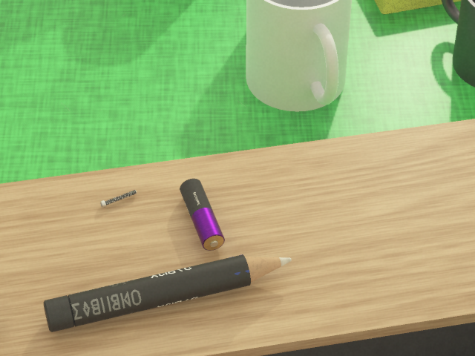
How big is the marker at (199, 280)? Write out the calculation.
True size ≈ 14.9 cm
Opposite edges: (46, 316), (291, 260)
Size in pixels = sqrt((291 - 46)^2 + (316 - 260)^2) = 251 px
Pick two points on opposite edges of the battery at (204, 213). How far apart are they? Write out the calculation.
True size ≈ 1.4 cm
Opposite edges: (191, 218), (212, 210)
Size in pixels = sqrt((212 - 191)^2 + (218 - 210)^2) = 22 px
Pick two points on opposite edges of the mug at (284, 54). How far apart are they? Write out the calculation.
True size ≈ 8.5 cm
Opposite edges: (246, 54), (347, 55)
Size in pixels = sqrt((347 - 246)^2 + (55 - 54)^2) = 101 px
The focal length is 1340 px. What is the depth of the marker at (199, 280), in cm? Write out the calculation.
Depth = focal length * true size / size in pixels = 1340 * 14.9 / 251 = 79.5 cm
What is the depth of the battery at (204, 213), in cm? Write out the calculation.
Depth = focal length * true size / size in pixels = 1340 * 1.4 / 22 = 85.3 cm
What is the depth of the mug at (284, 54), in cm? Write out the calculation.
Depth = focal length * true size / size in pixels = 1340 * 8.5 / 101 = 112.8 cm
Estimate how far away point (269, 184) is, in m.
0.859
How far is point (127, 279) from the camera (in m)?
0.805
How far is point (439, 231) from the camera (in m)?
0.832
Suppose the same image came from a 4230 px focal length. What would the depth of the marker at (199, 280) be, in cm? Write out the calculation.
Depth = focal length * true size / size in pixels = 4230 * 14.9 / 251 = 251.1 cm
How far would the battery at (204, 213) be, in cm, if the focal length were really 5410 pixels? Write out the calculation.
Depth = focal length * true size / size in pixels = 5410 * 1.4 / 22 = 344.3 cm
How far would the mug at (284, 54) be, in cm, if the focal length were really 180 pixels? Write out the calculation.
Depth = focal length * true size / size in pixels = 180 * 8.5 / 101 = 15.1 cm
